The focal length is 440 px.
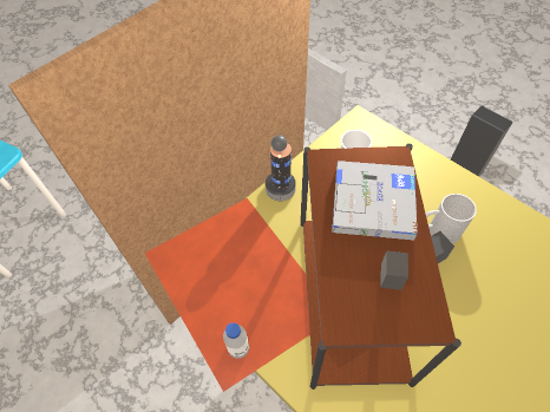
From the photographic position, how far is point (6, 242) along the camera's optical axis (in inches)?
83.19

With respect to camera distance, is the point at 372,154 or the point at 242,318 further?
the point at 242,318

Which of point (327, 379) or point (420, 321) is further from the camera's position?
point (327, 379)

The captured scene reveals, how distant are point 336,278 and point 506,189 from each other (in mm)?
1818

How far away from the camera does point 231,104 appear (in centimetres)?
131.7

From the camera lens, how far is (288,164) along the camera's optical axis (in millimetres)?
1124

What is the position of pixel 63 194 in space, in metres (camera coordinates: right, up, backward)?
(-1.107, 0.061, -2.275)

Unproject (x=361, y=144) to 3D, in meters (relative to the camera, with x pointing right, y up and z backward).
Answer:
(0.247, 0.174, -1.258)

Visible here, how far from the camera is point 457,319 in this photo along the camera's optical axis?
1010 mm

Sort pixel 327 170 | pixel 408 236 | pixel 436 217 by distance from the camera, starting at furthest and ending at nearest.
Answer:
pixel 436 217, pixel 327 170, pixel 408 236

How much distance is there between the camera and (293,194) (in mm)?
1216

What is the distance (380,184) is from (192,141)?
63.7 cm

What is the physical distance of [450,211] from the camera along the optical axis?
3.734 feet

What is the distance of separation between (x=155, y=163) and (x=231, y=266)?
36.5 centimetres

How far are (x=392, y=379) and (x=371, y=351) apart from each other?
0.07m

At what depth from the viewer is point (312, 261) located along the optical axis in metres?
1.09

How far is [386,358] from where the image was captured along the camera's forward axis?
0.94 m
